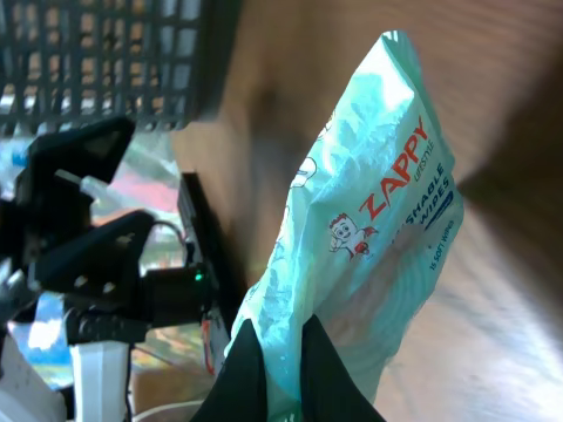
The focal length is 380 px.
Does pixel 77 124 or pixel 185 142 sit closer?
pixel 77 124

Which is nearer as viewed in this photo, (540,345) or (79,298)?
(540,345)

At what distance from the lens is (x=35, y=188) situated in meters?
0.275

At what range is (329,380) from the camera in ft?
0.207

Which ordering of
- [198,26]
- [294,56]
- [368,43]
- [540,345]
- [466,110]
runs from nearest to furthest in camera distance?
[540,345]
[466,110]
[368,43]
[294,56]
[198,26]

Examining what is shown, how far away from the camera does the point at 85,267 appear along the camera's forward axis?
0.238 m

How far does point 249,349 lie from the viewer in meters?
0.075

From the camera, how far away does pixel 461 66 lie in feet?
0.515

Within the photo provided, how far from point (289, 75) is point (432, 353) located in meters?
0.215

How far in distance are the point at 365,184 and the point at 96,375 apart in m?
0.377

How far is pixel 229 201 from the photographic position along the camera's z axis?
1.388ft

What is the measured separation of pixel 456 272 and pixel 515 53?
0.284ft

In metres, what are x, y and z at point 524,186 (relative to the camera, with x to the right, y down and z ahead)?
(0.086, -0.008, 0.135)

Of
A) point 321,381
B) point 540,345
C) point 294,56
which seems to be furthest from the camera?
point 294,56

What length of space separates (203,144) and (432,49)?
38.5cm

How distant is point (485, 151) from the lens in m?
0.149

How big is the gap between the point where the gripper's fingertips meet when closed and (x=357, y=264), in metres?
0.032

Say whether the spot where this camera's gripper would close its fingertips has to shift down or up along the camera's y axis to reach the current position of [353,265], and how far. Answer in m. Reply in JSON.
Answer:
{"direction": "up", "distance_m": 0.020}

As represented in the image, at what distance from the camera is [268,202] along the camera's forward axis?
1.089ft

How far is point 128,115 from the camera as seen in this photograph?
1.329 feet

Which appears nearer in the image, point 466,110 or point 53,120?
point 466,110

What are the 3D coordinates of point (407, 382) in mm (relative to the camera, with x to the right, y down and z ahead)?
(62, 85, 188)

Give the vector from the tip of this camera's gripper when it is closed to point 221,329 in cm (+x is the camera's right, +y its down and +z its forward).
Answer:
(-5.7, 8.2, 27.7)

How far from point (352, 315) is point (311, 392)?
0.053 meters

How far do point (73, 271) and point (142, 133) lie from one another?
234mm

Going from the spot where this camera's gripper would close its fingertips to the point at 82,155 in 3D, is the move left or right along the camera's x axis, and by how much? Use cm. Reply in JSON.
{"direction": "left", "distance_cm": 15.8}

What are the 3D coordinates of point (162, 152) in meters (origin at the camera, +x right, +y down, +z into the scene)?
(-0.287, -0.140, 0.910)
